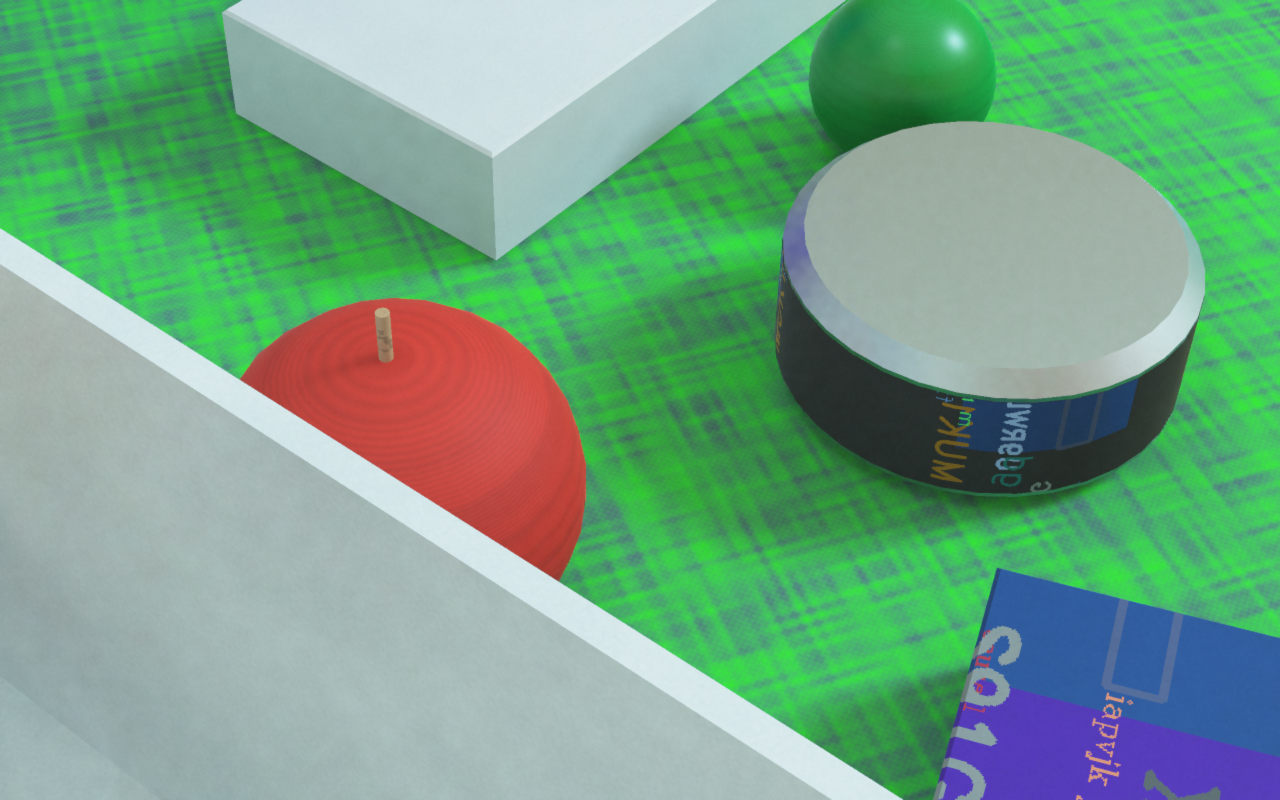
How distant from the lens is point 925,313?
1.361ft

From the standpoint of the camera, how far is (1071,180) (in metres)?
0.445

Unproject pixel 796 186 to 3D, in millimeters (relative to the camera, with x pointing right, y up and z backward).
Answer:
(36, 50, -498)

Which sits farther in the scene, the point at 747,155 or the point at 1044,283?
the point at 747,155

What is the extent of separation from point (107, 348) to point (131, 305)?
0.607 feet

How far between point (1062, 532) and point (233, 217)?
0.651 feet

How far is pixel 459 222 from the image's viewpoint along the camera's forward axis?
47.7 centimetres

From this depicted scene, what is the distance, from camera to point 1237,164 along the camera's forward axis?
507 millimetres

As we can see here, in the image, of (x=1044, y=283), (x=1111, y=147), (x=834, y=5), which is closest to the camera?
(x=1044, y=283)

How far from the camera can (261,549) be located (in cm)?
28.8

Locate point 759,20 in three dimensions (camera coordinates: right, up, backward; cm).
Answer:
(2.9, 9.2, -52.1)

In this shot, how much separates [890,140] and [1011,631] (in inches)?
5.06

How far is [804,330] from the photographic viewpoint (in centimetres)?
42.5

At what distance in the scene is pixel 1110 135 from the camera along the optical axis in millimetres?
514

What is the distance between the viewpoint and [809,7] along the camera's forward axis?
53.8 centimetres

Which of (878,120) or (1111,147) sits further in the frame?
(1111,147)

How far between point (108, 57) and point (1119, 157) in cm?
24.7

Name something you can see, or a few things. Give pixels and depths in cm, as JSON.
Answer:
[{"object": "can", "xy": [986, 308], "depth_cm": 41.6}]
